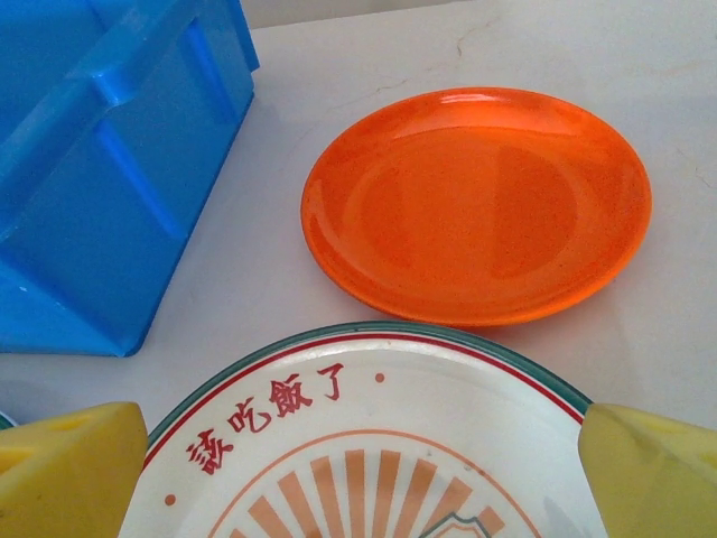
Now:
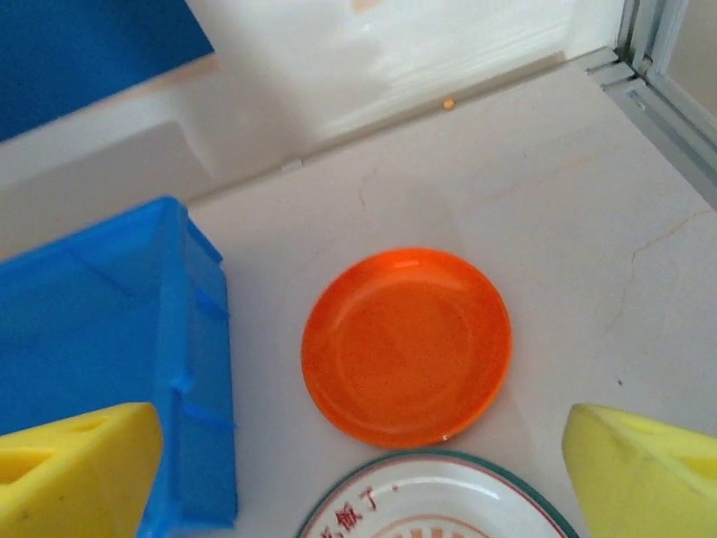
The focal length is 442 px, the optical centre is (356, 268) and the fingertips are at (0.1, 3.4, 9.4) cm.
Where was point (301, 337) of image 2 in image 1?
[319, 156]
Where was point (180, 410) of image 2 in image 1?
[96, 135]
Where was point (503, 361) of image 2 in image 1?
[619, 256]
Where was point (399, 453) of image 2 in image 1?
[404, 324]
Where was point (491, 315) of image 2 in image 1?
[619, 197]
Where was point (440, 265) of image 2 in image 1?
[555, 117]
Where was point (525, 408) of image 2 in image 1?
[634, 331]
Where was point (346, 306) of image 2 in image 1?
[396, 139]
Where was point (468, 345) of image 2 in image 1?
[567, 225]
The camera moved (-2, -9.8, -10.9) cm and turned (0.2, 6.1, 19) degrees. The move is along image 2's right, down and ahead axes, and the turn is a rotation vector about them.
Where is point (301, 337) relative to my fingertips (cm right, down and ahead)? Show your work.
In image 1: (319, 156)
Lens distortion: small
With the camera's turn undone = (319, 156) rotated by (-0.2, -6.1, -19) degrees = (237, 182)
Shift in y = 182 - 337 = -155 px
Pixels from centre = 182 - 268 = -86 px
Depth = (focal length * move down - pixels from centre * move ahead) / shift = (442 * (-9.8) - (-86) * (-10.9)) / (-155) = (-4331.6 - 937.4) / (-155) = -5269 / (-155) = 34.0 cm
Right of the camera = (x - centre x) * depth / focal length = (301 - 356) * 34.0 / 442 = -4.2 cm
Down from the camera = (y - centre y) * depth / focal length = (337 - 268) * 34.0 / 442 = 5.3 cm
Offset = (right, down, depth) - fingertips = (-4.2, 5.3, 34.0) - (0.1, 3.4, 9.4) = (-4.3, 1.9, 24.6) cm
Would the fingertips close on that exact spot? no
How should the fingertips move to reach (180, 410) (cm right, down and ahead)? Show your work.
In image 1: (96, 135)
Lens distortion: small
With the camera's turn undone = (96, 135) rotated by (-0.2, -6.1, -19) degrees = (-3, 233)
Shift in x = -3 - 180 = -183 px
Pixels from centre = -3 - 356 = -359 px
Depth = (focal length * move right - pixels from centre * move ahead) / shift = (442 * (-2) - (-359) * (-10.9)) / (-183) = (-884 - 3913.1) / (-183) = -4797.1 / (-183) = 26.2 cm
Right of the camera = (x - centre x) * depth / focal length = (180 - 356) * 26.2 / 442 = -10.4 cm
Down from the camera = (y - centre y) * depth / focal length = (410 - 268) * 26.2 / 442 = 8.4 cm
Offset = (right, down, depth) - fingertips = (-10.4, 8.4, 26.2) - (0.1, 3.4, 9.4) = (-10.5, 5.0, 16.8) cm
Would the fingertips close on that exact spot? no
